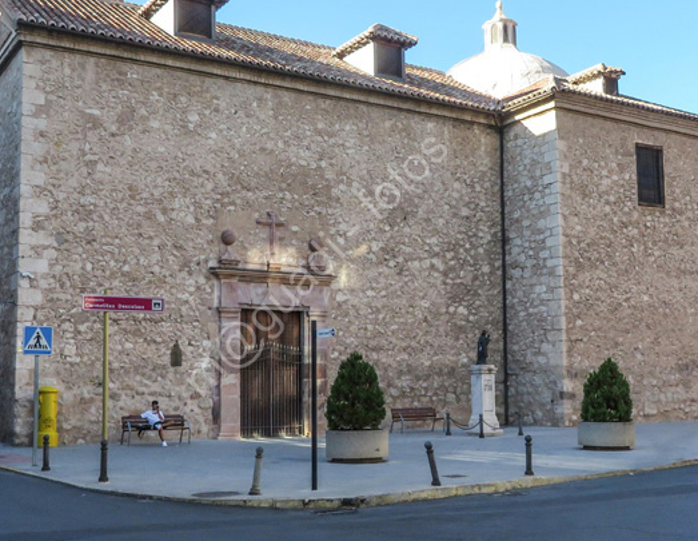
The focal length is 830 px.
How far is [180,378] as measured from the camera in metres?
19.2

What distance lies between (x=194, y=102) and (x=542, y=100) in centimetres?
995

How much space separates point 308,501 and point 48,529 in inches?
127

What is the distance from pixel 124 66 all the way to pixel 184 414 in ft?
27.2

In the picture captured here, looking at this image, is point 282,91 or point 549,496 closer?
point 549,496

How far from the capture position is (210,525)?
8617mm

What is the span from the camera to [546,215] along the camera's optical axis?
2357 cm

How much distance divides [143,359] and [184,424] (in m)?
1.73

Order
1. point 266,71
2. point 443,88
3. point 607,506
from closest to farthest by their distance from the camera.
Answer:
point 607,506 < point 266,71 < point 443,88

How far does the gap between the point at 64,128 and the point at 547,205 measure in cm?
1310

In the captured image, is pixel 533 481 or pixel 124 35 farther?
pixel 124 35

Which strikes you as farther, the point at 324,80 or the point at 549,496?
the point at 324,80

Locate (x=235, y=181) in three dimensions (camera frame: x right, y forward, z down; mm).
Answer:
(-2822, 20520, -2222)

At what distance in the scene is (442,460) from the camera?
14.9m

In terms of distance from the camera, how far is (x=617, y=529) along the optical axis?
328 inches

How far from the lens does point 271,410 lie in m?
20.8

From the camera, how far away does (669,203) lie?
85.1ft

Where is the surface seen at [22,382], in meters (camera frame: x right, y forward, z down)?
(-6.87, 17.15, 2.35)

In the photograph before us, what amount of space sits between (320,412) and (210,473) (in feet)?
28.0

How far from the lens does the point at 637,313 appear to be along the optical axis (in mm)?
24563

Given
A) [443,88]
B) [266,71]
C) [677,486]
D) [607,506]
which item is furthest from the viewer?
[443,88]

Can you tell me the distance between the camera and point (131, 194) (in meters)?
19.0

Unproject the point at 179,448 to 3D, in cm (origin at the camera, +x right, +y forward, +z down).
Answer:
(-356, 1725, 373)
